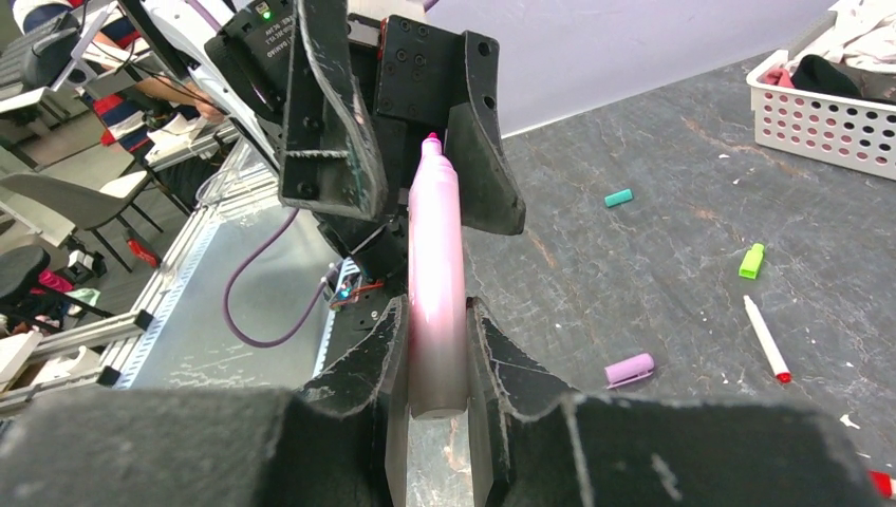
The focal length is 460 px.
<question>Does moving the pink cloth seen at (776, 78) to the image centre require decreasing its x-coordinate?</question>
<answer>yes</answer>
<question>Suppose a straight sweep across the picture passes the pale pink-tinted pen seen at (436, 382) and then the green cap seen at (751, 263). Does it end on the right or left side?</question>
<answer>right</answer>
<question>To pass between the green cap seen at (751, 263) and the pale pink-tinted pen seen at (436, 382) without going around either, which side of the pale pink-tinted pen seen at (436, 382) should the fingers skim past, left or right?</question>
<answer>right</answer>
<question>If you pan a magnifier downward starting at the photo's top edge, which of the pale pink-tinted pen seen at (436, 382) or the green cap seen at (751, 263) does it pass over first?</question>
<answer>the green cap</answer>
